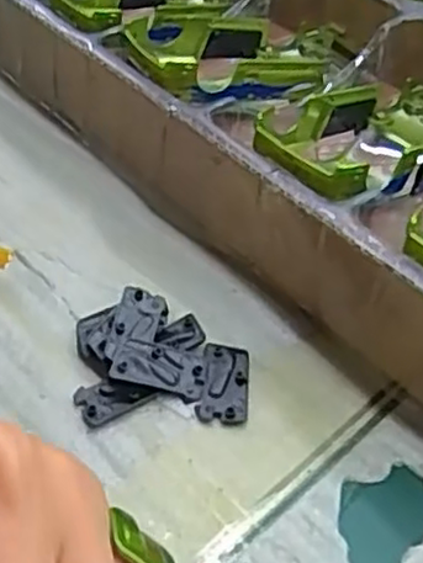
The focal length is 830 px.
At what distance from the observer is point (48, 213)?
0.373 meters

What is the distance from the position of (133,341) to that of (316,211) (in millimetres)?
83

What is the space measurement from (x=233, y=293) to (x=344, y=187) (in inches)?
2.47

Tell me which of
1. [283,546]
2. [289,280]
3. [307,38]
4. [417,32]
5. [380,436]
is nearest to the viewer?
[283,546]

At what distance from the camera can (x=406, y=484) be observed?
11.38 inches

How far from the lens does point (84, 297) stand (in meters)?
0.335

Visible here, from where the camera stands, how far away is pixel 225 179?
339 millimetres

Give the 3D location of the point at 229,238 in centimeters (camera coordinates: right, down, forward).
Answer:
(0.8, -1.9, 35.4)

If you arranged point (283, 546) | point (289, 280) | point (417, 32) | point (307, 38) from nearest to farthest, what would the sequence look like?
point (283, 546) < point (289, 280) < point (417, 32) < point (307, 38)

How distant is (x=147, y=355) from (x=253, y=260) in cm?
6.6

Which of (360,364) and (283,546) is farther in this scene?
(360,364)

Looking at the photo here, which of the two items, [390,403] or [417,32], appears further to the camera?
[417,32]

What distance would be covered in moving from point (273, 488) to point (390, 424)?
49 mm

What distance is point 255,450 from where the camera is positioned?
295 mm

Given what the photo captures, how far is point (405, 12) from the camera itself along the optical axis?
0.407m

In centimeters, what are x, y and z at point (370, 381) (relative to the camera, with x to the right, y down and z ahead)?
(5.8, 3.6, 31.8)

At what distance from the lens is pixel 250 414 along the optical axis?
0.304 metres

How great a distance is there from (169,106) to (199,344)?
103 mm

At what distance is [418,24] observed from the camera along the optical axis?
40.6cm

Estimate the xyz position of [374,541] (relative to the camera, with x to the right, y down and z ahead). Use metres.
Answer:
(0.049, 0.079, 0.273)

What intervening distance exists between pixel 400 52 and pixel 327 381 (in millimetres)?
189

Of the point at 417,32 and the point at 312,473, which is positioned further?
the point at 417,32

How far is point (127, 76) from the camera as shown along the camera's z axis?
36.3 centimetres
